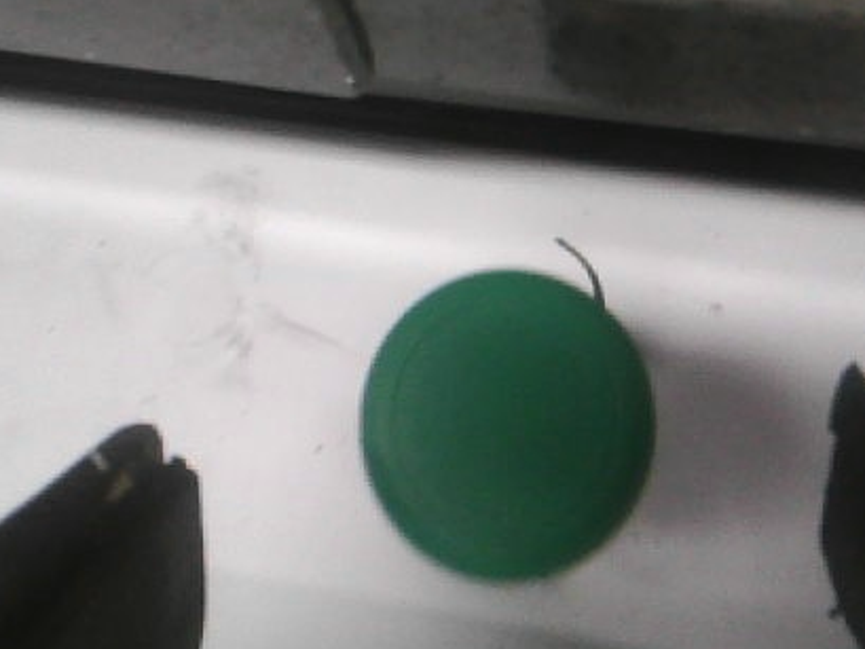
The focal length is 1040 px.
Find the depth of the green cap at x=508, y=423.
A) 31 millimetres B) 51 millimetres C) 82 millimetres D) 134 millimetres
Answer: D
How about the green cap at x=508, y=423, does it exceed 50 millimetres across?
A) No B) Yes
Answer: A
